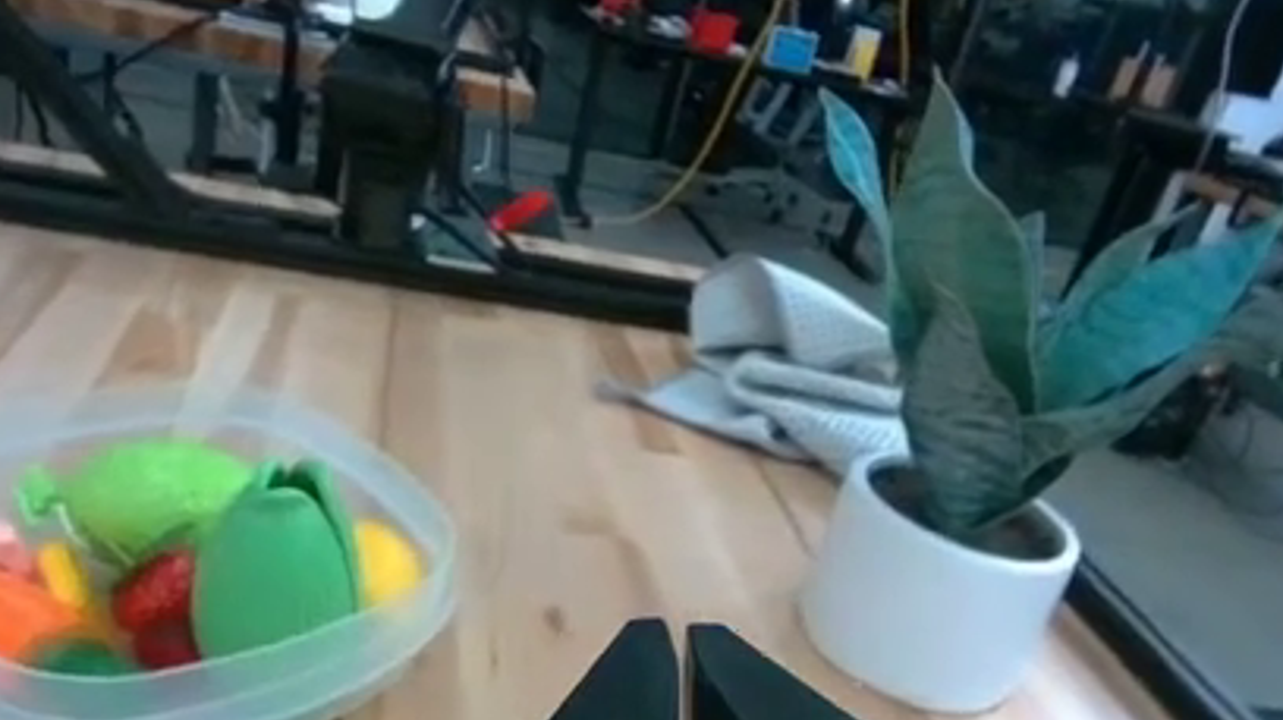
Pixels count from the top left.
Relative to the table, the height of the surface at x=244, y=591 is 58 millimetres.
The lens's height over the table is 245 millimetres.
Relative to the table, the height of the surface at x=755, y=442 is 0 millimetres.
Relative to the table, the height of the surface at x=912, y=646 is 25 millimetres.
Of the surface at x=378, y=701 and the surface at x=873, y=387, the surface at x=873, y=387 is higher.
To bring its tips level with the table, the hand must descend 180 millimetres.
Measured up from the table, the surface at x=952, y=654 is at 27 millimetres.
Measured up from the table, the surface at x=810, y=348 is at 39 millimetres.
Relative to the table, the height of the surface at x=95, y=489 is 45 millimetres.
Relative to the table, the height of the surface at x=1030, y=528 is 71 millimetres.
